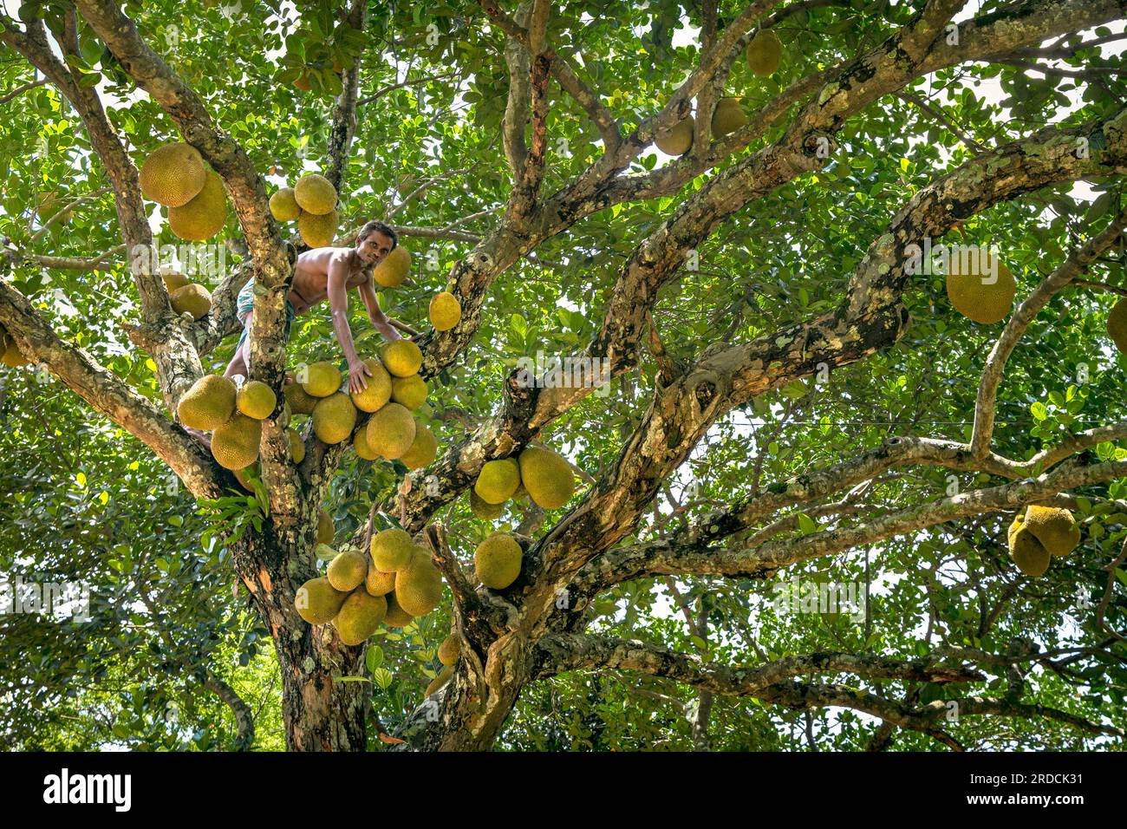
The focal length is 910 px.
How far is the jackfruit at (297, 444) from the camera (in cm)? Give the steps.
Edges: (294, 429), (297, 464)
Actual size ~ 11.6 cm
Apparent size = sqrt((297 - 294)**2 + (464 - 429)**2) = 35 px
Distance = focal length * actual size / apparent size = 910 * 11.6 / 35 = 301.6 cm
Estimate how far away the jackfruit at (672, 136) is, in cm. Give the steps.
Edges: (655, 144), (694, 121)
Actual size ~ 17.4 cm
Apparent size = sqrt((694 - 655)**2 + (144 - 121)**2) = 45 px
Distance = focal length * actual size / apparent size = 910 * 17.4 / 45 = 351.9 cm
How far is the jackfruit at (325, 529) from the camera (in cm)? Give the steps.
Edges: (323, 510), (321, 544)
Actual size ~ 12.4 cm
Apparent size = sqrt((323 - 321)**2 + (544 - 510)**2) = 34 px
Distance = focal length * actual size / apparent size = 910 * 12.4 / 34 = 331.9 cm
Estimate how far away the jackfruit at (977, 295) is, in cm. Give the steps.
Edges: (947, 291), (1015, 291)
Actual size ~ 21.2 cm
Apparent size = 1015 - 947 = 68 px
Distance = focal length * actual size / apparent size = 910 * 21.2 / 68 = 283.7 cm
